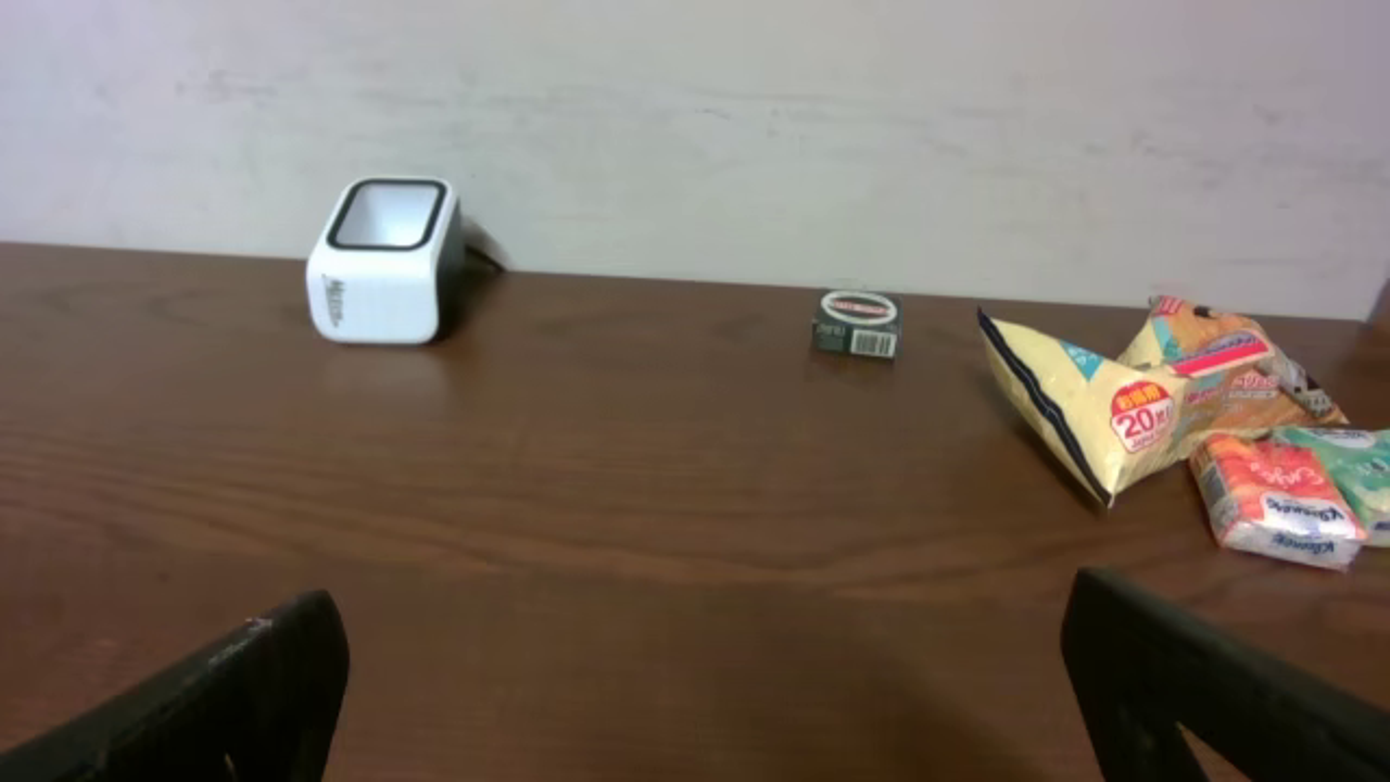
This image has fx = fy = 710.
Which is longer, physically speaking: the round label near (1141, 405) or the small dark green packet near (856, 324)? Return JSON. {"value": "small dark green packet"}
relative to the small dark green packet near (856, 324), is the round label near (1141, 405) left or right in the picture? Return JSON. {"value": "right"}
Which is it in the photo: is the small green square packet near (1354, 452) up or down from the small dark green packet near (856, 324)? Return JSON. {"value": "down"}
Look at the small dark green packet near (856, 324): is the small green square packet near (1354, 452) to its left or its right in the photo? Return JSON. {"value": "right"}
